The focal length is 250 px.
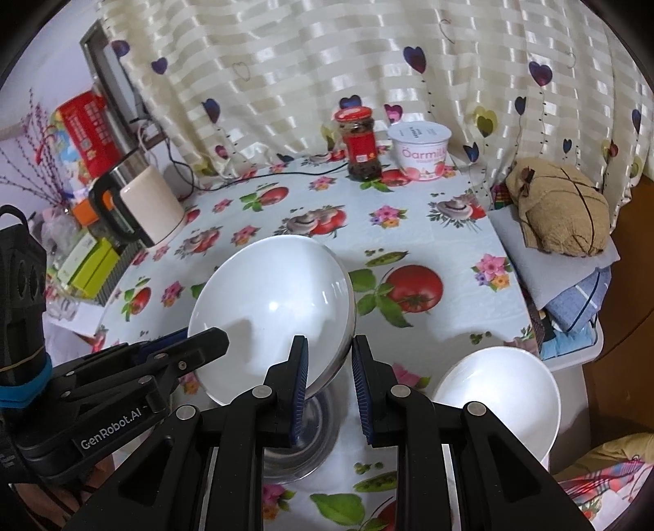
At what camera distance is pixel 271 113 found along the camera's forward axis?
451 millimetres

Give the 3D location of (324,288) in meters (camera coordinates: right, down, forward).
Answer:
(-0.001, 0.007, 0.148)

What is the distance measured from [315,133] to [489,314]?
0.50 metres

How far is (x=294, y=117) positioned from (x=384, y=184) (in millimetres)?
260

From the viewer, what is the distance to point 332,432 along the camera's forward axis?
19.4 centimetres

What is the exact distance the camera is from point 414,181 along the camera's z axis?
0.41 meters

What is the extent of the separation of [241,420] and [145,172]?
574 mm

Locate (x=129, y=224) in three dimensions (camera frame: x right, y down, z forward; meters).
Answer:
(-0.443, -0.121, 0.430)

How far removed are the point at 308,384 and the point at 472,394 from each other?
0.13m

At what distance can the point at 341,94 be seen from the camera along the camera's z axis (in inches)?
15.76

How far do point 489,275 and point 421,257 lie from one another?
0.296ft

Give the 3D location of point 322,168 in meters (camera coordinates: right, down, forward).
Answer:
(-0.008, -0.238, 0.514)

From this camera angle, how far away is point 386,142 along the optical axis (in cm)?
50.8

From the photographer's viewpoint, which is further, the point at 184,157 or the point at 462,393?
the point at 184,157

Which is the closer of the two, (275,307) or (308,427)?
(275,307)

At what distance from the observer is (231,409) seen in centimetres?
6.6

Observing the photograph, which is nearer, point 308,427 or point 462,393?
point 462,393

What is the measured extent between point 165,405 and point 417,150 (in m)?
0.44

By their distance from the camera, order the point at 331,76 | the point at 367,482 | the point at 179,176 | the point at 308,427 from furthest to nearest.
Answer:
the point at 179,176
the point at 331,76
the point at 308,427
the point at 367,482

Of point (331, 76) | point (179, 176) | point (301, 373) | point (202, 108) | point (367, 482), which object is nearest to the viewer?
point (301, 373)

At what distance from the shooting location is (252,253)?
0.16 meters

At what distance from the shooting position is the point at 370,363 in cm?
9.5

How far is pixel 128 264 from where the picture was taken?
0.52m
